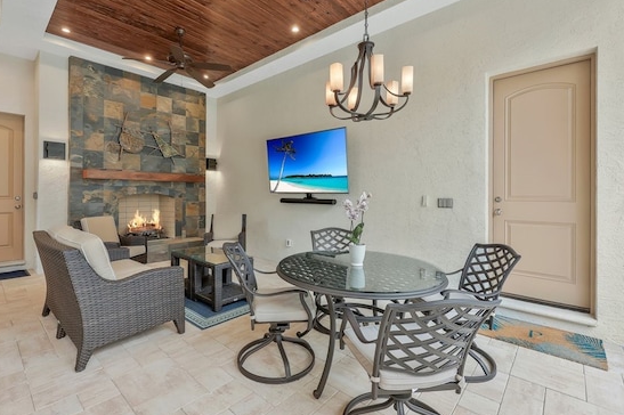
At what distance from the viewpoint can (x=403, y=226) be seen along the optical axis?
11.7 feet

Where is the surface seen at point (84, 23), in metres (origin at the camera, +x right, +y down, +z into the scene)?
(-2.77, -2.24, 3.52)

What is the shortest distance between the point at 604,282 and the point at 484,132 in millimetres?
1535

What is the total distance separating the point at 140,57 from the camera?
14.8 ft

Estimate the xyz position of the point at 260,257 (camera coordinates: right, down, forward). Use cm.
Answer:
(-90, 85, 530)

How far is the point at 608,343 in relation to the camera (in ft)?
8.40

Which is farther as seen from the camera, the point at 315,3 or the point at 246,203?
the point at 246,203

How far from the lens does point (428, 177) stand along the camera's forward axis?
3.38m

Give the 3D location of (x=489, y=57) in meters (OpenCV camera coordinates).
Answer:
(1.68, -1.43, 2.98)

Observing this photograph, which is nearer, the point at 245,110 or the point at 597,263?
the point at 597,263

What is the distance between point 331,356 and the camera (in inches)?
72.3

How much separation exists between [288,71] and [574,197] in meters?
3.89

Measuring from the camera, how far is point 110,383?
189cm

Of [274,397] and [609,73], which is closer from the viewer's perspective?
[274,397]

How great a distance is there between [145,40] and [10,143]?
2.61 m

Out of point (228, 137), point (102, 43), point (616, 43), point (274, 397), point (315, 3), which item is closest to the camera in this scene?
point (274, 397)

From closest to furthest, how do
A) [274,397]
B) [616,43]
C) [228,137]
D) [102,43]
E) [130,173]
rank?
[274,397]
[616,43]
[102,43]
[130,173]
[228,137]

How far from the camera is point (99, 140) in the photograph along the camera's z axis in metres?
4.60

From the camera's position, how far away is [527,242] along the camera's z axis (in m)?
3.01

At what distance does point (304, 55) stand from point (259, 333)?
11.9ft

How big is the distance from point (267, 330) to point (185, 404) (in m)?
1.01

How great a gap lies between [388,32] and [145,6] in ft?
9.06

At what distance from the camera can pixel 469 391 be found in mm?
1947
